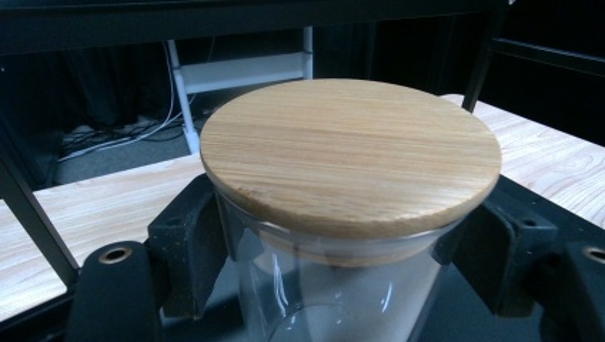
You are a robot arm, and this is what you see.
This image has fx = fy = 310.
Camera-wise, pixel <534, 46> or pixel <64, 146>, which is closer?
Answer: Pixel <534, 46>
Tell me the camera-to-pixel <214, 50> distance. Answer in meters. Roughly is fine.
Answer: 1.8 meters
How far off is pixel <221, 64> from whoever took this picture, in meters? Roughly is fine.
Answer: 1.7 meters
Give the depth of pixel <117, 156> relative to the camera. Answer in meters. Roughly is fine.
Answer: 1.6 meters
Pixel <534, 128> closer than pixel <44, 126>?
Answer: Yes
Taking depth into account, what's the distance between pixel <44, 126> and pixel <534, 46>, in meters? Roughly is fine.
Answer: 1.9 meters
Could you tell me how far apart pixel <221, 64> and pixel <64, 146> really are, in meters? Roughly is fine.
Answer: 1.0 meters
